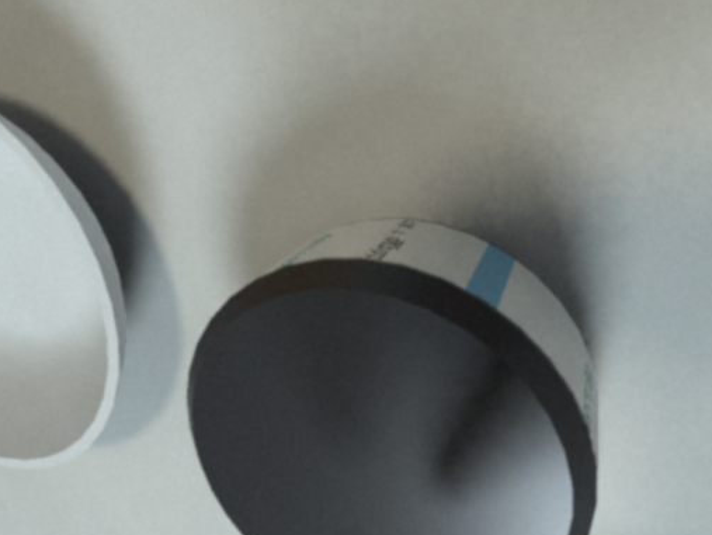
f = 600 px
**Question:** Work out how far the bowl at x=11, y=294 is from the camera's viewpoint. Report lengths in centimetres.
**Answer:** Approximately 17.9 cm

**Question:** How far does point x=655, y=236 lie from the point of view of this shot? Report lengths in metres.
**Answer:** Approximately 0.113 m

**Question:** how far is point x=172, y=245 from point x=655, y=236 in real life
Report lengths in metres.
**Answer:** Approximately 0.114 m

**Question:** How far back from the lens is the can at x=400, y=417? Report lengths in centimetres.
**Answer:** Approximately 10.6 cm

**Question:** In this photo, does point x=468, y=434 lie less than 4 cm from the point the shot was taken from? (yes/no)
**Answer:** No

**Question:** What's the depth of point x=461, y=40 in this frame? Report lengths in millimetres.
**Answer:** Approximately 114 mm

